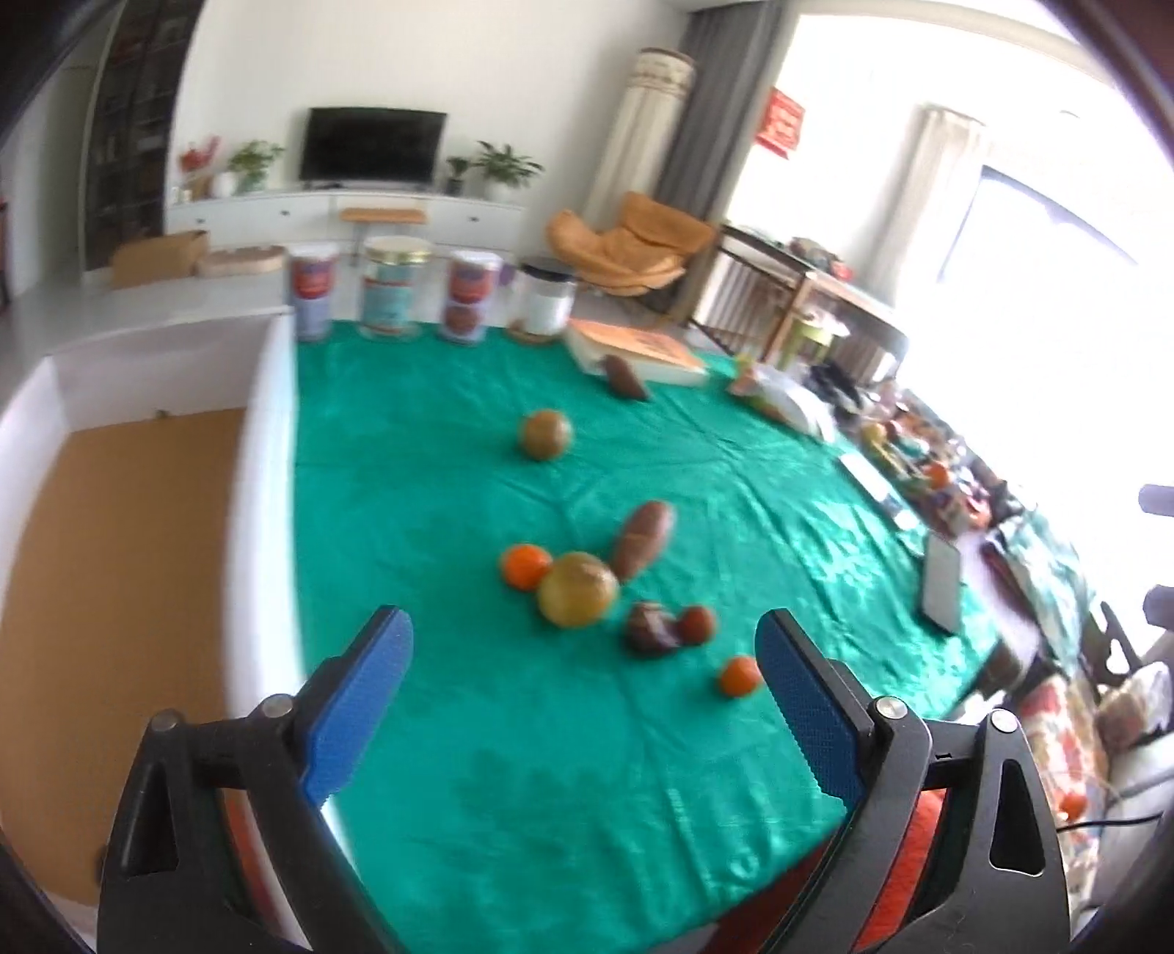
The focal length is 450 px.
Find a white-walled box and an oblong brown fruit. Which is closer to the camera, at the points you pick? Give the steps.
White-walled box: at (268, 470), depth ~ 22.2 cm
Oblong brown fruit: at (644, 538), depth ~ 34.9 cm
Compare the depths: 22.2 < 34.9
Closer: white-walled box
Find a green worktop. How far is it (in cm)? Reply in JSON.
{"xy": [514, 734], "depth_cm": 23.7}
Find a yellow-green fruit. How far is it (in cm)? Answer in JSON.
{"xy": [578, 600], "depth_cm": 28.5}
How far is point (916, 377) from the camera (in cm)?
258.5
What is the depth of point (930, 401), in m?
1.305
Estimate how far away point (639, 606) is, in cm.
30.6
